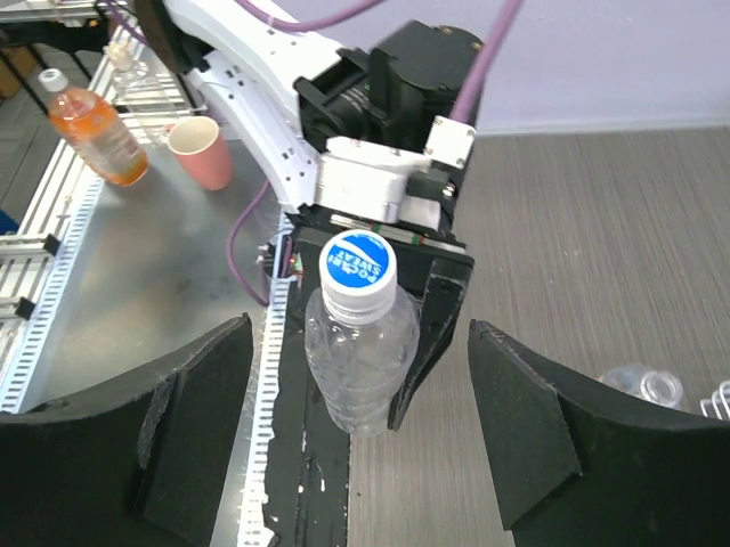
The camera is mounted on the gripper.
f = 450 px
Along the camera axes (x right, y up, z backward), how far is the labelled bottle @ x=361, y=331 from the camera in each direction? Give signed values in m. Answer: [-0.002, -0.024, -0.184]
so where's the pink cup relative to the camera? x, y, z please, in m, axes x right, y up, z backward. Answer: [-0.278, 0.215, -0.727]
